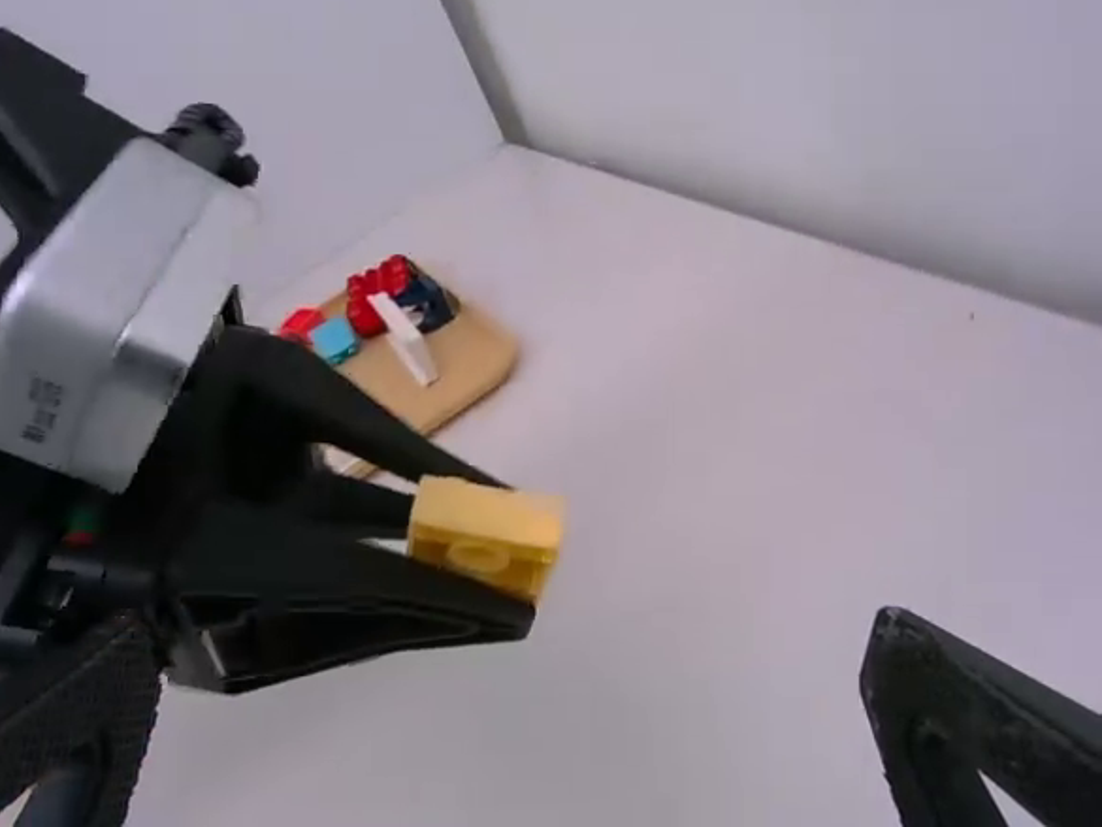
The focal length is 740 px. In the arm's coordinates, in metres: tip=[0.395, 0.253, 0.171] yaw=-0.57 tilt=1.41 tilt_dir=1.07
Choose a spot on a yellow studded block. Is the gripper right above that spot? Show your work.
Yellow studded block: at (496, 535)
Going straight down, the gripper lands: below the picture
Offset right in the picture ≈ -0.015 m
Offset up in the picture ≈ 0.050 m
Picture right, in the arm's axes = (cos(yaw), sin(yaw)) = (cos(-0.57), sin(-0.57)) = (0.842, -0.540)
Picture up, in the arm's axes = (-sin(yaw), cos(yaw)) = (0.540, 0.842)
Move = offset right × picture right + offset up × picture up = -0.015 × (0.842, -0.540) + 0.050 × (0.540, 0.842) = (0.014, 0.050) m
Goal = tip + move = (0.395, 0.253) + (0.014, 0.050) = (0.409, 0.303) m
Length of the move = √(0.014² + 0.050²) = 0.052 m
Lined up (within 0.02 m)? 0.052 ≥ 0.02, so no
